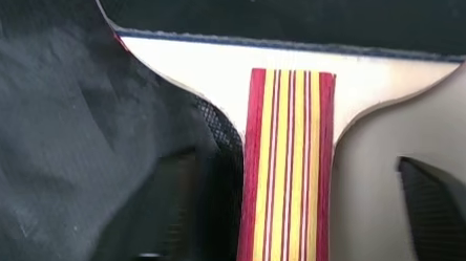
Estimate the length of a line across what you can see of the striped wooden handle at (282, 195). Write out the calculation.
True size ≈ 2.5 cm
Endpoints: (244, 195), (328, 197)
Size in pixels = √((328 - 244)² + (197 - 195)²) = 84 px
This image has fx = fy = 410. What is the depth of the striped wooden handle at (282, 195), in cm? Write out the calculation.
Depth = focal length · true size / size in pixels = 410 · 2.5 / 84 = 12.2 cm
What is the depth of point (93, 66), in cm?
14.9
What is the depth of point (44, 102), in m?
0.147
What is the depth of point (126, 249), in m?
0.084
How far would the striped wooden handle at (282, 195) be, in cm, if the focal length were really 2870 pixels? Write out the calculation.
Depth = focal length · true size / size in pixels = 2870 · 2.5 / 84 = 85.4 cm
